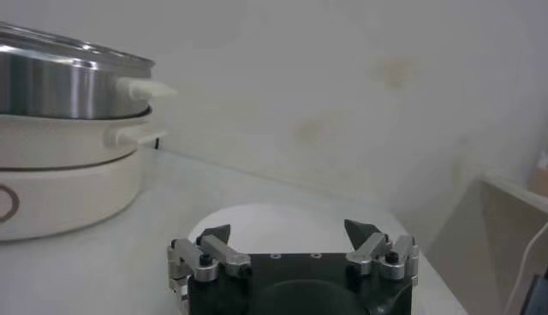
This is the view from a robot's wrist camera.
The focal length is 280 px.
Now determine: point (x=122, y=66) or point (x=237, y=178), which is farther from the camera? -> Point (x=237, y=178)
From the camera's point of view, is point (x=32, y=142) or point (x=463, y=22) farther away? -> Point (x=463, y=22)
At what distance from the camera does point (x=229, y=96) appear? Measure in cm. -> 67.9 centimetres
How far does point (x=482, y=32) lie from the point of view of this shot? Measure in cm. -> 60.2 centimetres
How far is point (x=128, y=61) from me, looking through this camera? Measure in cm. -> 34.0 centimetres
So how far is point (x=32, y=142) from point (x=128, y=61)? Measure in cm. -> 13.5 centimetres
